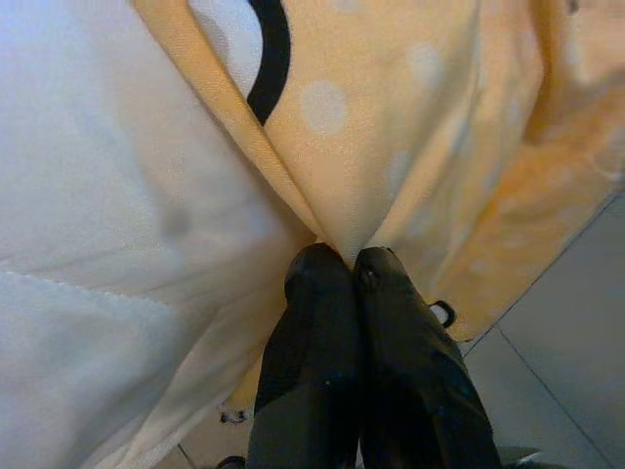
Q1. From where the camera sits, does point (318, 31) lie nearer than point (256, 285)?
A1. Yes.

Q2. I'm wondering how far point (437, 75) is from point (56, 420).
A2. 4.5 in.

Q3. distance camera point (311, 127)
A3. 3.0 in.

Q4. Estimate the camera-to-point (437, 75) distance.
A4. 3.6 in.

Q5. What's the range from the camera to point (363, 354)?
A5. 2.6 in.

